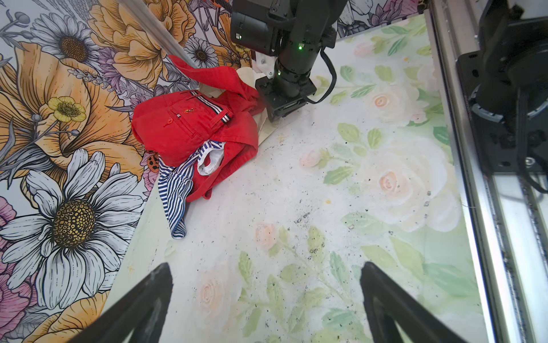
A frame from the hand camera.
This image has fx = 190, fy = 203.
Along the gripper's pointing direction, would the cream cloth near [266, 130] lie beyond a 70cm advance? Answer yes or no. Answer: no
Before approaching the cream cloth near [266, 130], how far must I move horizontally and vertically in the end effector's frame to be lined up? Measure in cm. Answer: right 0.3cm, then down 4.9cm
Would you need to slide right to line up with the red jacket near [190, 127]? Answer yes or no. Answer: no
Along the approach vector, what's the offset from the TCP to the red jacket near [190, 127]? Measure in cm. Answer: ~36.0cm
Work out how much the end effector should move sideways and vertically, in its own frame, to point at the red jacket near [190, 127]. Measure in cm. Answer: left 16.6cm, then down 3.5cm
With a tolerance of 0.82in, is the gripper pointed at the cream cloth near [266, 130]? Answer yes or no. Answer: no
